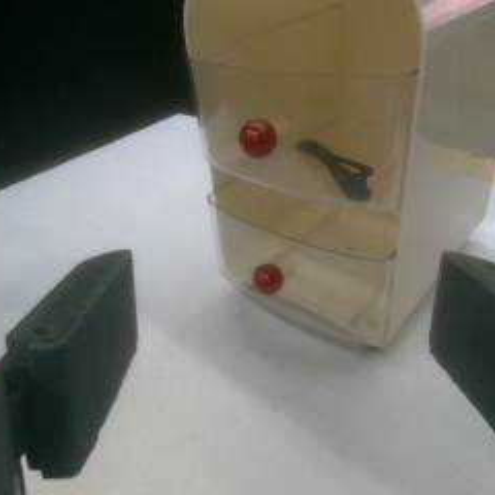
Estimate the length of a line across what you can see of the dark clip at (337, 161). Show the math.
Real size ≈ 3.3 cm
Edge pixels: (315, 140), (370, 193)
Apparent size = sqrt((370 - 315)^2 + (193 - 140)^2) = 76 px
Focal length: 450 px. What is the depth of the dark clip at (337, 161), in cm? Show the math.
Distance from the camera = focal length * real size / apparent size = 450 * 3.3 / 76 = 19.5 cm
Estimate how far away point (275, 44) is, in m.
0.279
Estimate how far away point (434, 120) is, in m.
0.188
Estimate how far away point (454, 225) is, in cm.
27.6
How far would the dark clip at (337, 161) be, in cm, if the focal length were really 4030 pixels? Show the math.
Distance from the camera = focal length * real size / apparent size = 4030 * 3.3 / 76 = 175.0 cm
